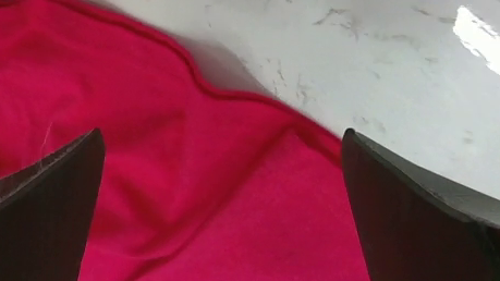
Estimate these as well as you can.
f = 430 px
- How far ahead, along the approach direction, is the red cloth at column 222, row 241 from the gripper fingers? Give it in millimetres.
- Around 11 mm.
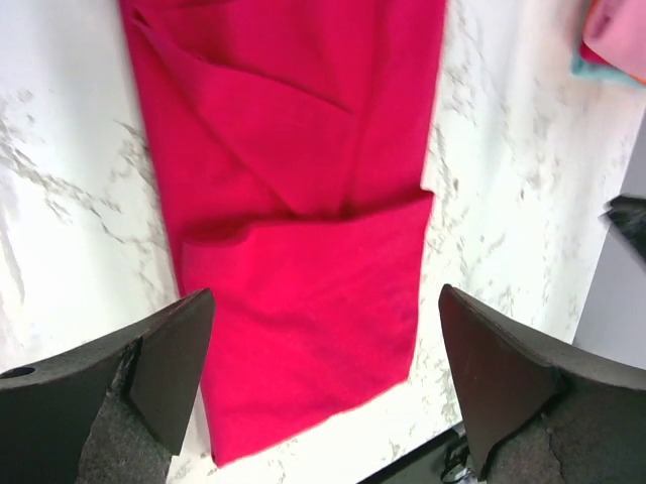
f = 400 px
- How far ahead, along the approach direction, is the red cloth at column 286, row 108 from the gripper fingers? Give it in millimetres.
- Around 159 mm.
